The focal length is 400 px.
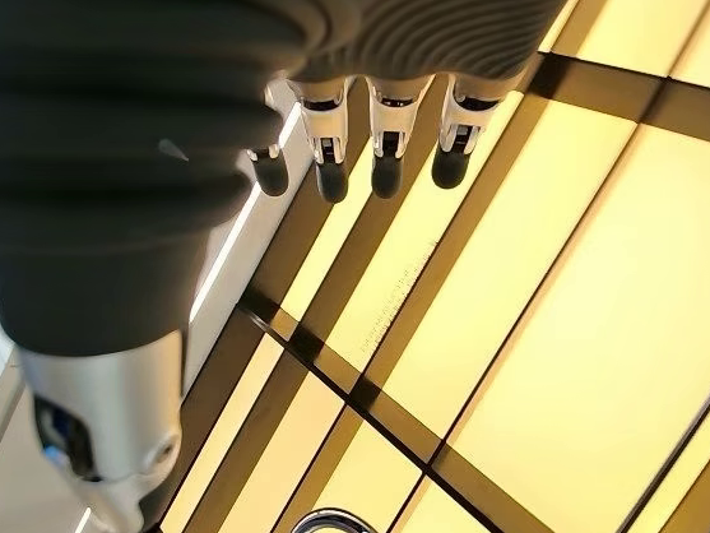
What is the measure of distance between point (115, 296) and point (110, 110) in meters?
0.026

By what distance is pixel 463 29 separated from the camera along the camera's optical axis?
0.077 metres

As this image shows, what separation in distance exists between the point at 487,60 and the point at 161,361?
8.4 centimetres

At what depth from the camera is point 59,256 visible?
0.053 meters

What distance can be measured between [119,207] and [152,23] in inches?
0.88

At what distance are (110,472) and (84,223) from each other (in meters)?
0.045

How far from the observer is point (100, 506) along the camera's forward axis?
7.0 centimetres

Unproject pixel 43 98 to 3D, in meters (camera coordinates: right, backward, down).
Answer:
(-0.036, -0.046, -0.019)

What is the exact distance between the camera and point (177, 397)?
75mm

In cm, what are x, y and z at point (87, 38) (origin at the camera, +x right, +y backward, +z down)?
(-2.9, -4.4, -2.5)

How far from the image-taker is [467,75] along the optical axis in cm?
9.0

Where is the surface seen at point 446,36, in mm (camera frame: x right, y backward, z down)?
(16, -78, -42)

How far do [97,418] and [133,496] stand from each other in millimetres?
19

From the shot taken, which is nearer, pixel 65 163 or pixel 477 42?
pixel 65 163

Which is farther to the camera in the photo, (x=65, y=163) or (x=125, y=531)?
(x=125, y=531)

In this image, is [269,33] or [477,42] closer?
[269,33]

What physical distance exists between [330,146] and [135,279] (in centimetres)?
11.3

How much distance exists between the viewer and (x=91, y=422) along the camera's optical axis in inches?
2.51

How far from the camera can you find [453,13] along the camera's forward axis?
2.91 inches

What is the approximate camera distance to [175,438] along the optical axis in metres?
0.076

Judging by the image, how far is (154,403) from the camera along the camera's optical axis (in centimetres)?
6.9
